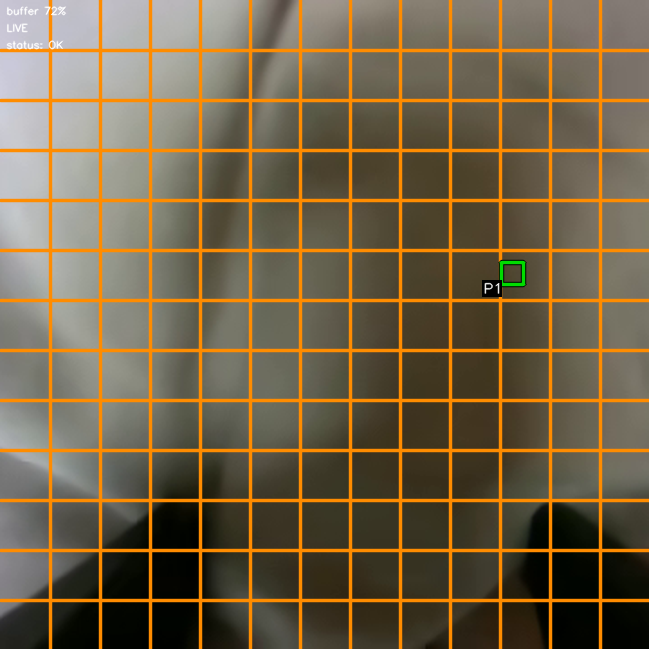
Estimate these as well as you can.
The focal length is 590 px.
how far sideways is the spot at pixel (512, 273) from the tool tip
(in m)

right 0.023 m

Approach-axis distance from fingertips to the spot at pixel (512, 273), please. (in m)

0.013 m

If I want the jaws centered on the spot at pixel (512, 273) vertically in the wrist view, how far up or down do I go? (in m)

up 0.041 m

